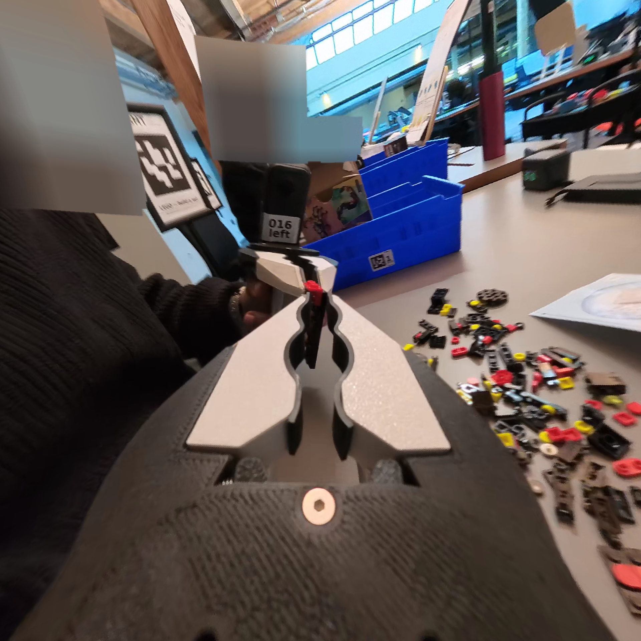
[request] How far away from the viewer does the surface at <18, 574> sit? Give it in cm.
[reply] The z-distance from the camera to the surface at <18, 574> is 14.0 cm.
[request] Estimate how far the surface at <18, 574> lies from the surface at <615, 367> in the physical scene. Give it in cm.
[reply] The distance separating the surface at <615, 367> and the surface at <18, 574> is roughly 40.2 cm.
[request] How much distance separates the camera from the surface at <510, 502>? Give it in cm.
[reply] From the viewpoint of this photo, the surface at <510, 502> is 5.4 cm away.
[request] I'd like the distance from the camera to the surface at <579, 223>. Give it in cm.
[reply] From where the picture was taken, the surface at <579, 223> is about 39.2 cm away.
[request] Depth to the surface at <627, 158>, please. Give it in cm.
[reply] Measured from the camera, the surface at <627, 158> is 51.4 cm away.
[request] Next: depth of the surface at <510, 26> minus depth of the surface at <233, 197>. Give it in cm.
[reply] The surface at <510, 26> sits deeper in the scene than the surface at <233, 197>, by 338.7 cm.
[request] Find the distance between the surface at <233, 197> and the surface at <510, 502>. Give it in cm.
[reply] Measured in 3D, the distance from the surface at <233, 197> to the surface at <510, 502> is 117.5 cm.
